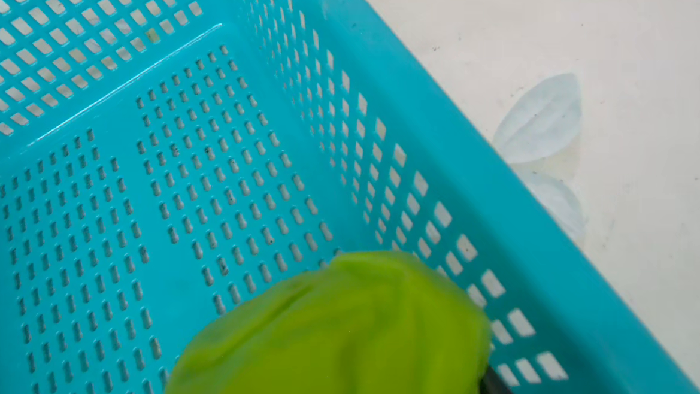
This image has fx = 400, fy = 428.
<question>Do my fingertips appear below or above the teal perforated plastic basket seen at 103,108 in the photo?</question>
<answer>Below.</answer>
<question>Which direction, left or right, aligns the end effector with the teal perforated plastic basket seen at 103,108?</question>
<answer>Left.</answer>
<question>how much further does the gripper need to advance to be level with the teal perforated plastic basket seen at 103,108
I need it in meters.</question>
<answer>0.176 meters.</answer>
